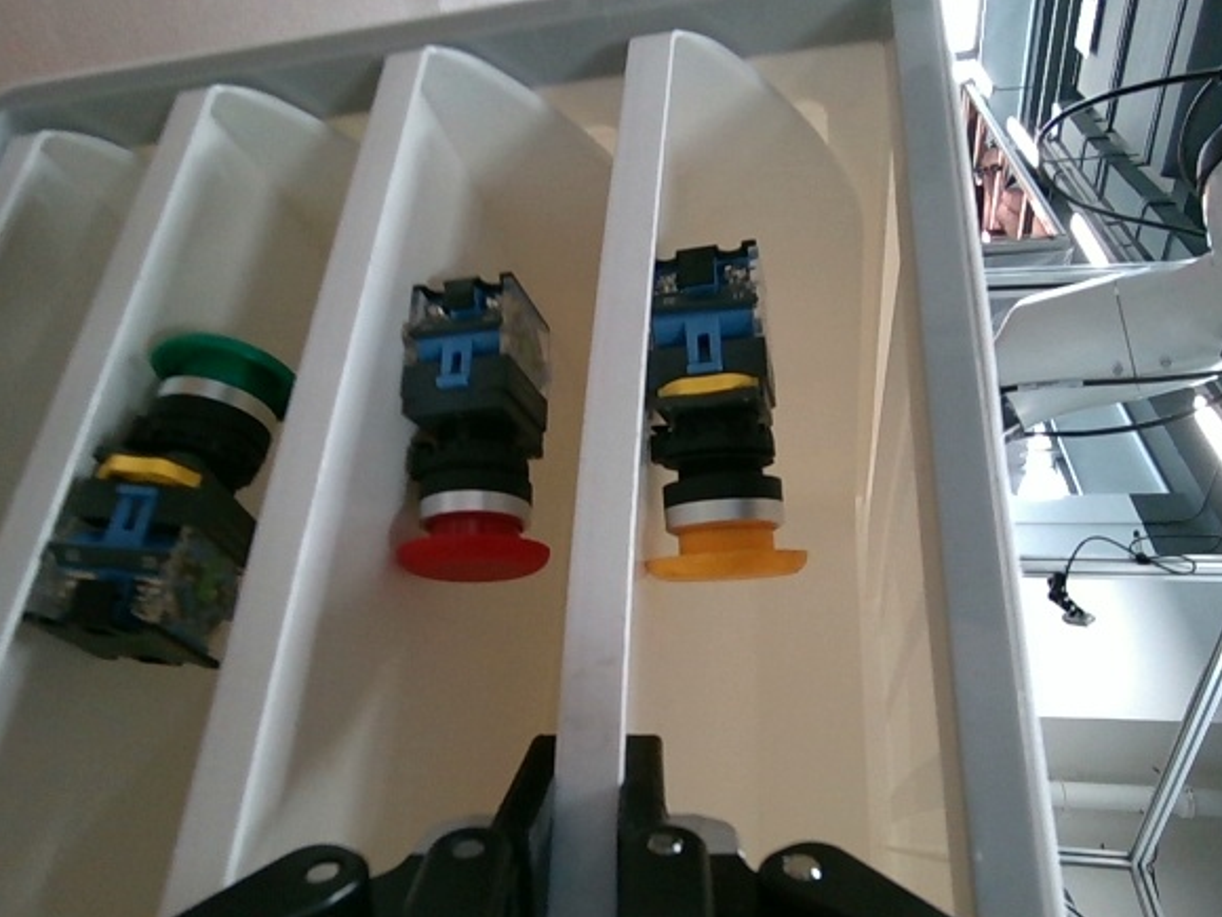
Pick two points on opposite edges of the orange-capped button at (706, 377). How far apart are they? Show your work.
Physical size ≈ 8.0 cm
Endpoints: (693, 246), (728, 578)
Size in the image = √((728 - 693)² + (578 - 246)²) = 334 px
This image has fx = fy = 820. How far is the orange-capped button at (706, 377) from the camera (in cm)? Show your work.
Distance = focal length × physical size / size in the image = 820 × 8.0 / 334 = 19.6 cm
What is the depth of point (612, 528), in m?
0.16
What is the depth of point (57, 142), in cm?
24.6
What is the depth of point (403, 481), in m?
0.20
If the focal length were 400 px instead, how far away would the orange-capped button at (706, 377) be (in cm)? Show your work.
Distance = focal length × physical size / size in the image = 400 × 8.0 / 334 = 9.6 cm
